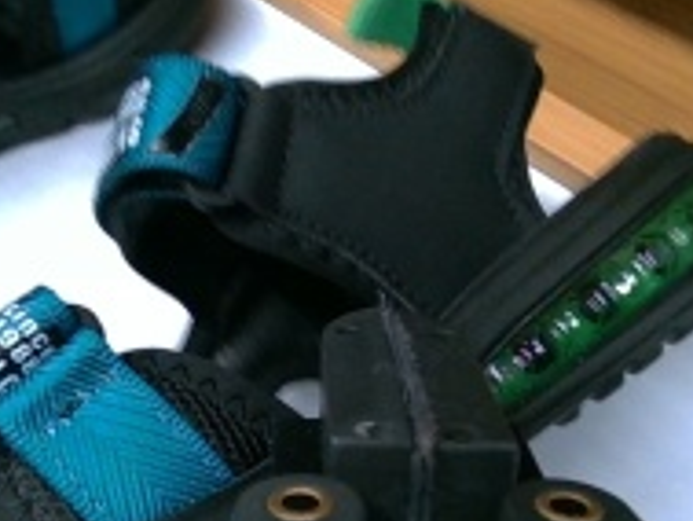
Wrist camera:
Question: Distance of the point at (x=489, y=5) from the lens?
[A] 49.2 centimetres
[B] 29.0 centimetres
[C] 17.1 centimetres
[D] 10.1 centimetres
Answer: B

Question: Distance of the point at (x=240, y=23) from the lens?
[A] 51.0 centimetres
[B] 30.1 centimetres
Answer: B

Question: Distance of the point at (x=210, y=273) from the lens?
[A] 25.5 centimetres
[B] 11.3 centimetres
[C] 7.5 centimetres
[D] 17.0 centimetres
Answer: D

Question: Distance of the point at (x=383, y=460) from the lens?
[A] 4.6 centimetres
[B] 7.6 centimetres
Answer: B

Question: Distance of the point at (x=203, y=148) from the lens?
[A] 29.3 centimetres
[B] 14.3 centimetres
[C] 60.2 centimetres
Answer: B

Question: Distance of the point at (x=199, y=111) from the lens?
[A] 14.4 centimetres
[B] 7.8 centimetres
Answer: A

